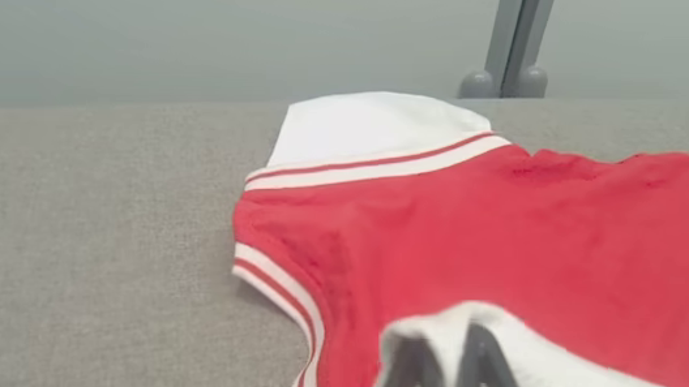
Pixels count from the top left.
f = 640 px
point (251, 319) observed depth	11.4 inches
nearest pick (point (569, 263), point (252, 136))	point (569, 263)
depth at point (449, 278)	12.1 inches
